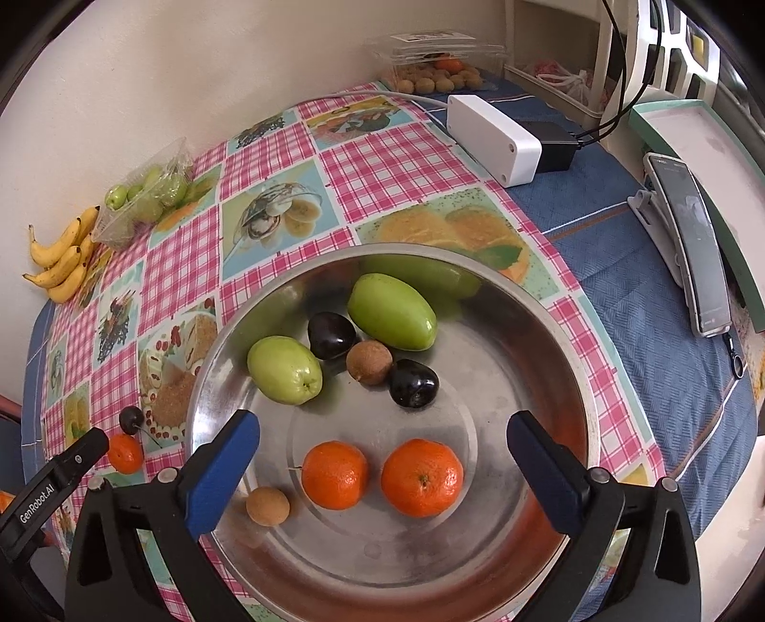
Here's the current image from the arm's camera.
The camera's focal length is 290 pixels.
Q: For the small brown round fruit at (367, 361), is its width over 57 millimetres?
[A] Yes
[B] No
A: B
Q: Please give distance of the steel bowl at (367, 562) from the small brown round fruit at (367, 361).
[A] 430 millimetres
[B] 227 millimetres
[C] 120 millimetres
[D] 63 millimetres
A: C
